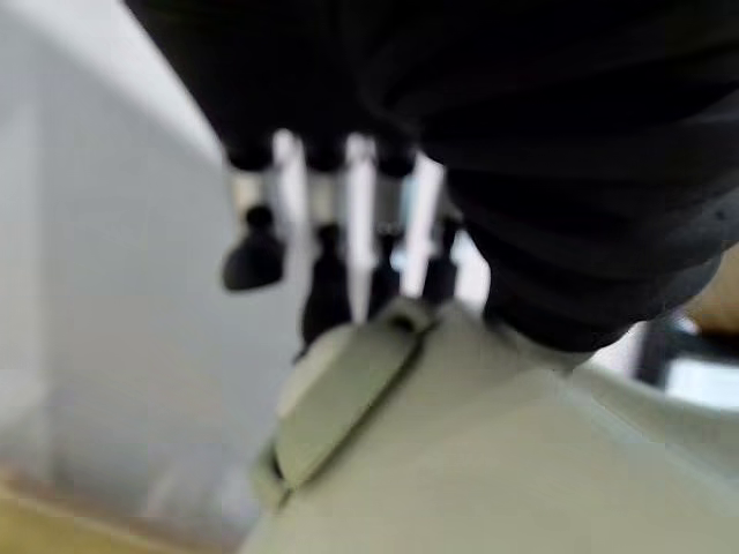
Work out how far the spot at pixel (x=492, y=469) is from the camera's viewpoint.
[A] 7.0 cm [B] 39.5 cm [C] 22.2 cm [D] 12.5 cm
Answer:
A
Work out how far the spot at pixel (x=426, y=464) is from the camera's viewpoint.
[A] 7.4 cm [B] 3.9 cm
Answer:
A
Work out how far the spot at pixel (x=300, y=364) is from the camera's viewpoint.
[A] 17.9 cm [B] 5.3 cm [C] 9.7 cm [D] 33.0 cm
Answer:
C
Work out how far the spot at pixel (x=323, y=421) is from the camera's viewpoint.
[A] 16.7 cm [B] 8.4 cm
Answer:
B
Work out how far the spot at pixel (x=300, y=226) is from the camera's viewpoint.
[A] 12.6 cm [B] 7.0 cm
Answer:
A
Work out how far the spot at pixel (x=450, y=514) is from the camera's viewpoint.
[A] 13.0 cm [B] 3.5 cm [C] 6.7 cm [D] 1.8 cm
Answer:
C
